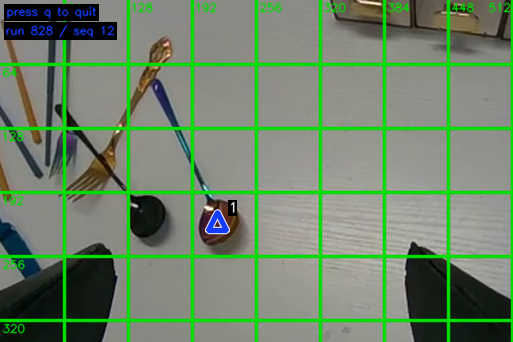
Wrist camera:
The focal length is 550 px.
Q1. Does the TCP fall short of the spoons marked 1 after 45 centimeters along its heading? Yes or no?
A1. no

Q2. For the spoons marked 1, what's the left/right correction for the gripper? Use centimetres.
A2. left 5.1 centimeters

